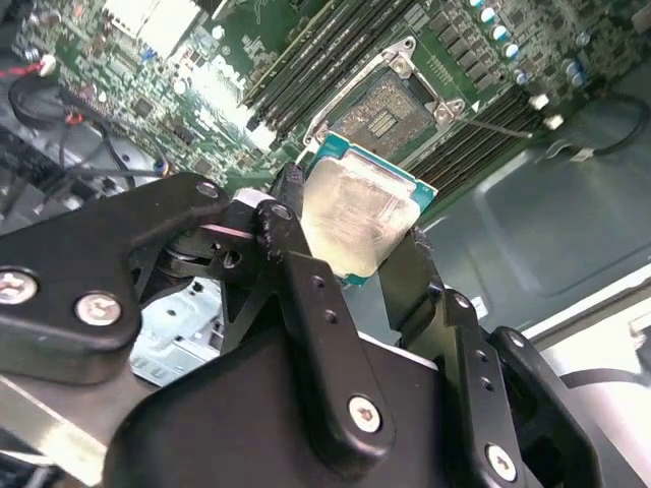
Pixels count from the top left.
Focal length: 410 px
Judging by depth only, is pixel 143,253 nearer to the viewer than pixel 110,471?
(A) No
(B) Yes
(A)
Does the camera see pixel 531,122 from a shorter distance than pixel 108,280?
(A) Yes
(B) No
(B)
Of pixel 115,308 and pixel 432,42, which lies nearer to the camera?
(A) pixel 115,308
(B) pixel 432,42
(A)
distance camera pixel 127,282
(A) 6.7 cm
(B) 11.2 cm
(A)
